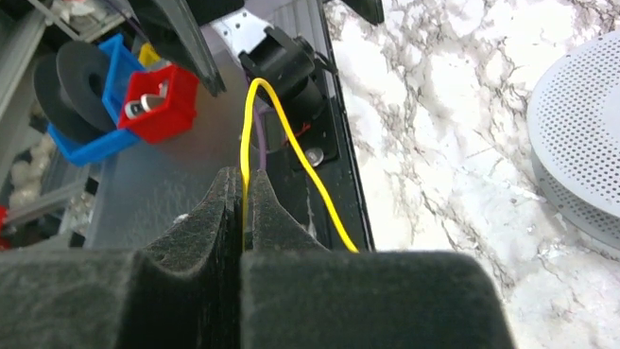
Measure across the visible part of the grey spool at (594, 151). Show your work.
Actual size ≈ 18.0 cm
Endpoints: (594, 40), (594, 236)
Size in pixels = 236 - 40 = 196 px
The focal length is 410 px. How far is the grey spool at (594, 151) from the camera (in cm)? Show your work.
Depth = focal length * actual size / size in pixels = 410 * 18.0 / 196 = 37.7 cm
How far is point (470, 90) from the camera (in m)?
0.498
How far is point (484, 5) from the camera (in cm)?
55.9
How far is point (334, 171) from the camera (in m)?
0.535
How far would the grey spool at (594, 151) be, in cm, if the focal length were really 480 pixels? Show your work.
Depth = focal length * actual size / size in pixels = 480 * 18.0 / 196 = 44.1 cm
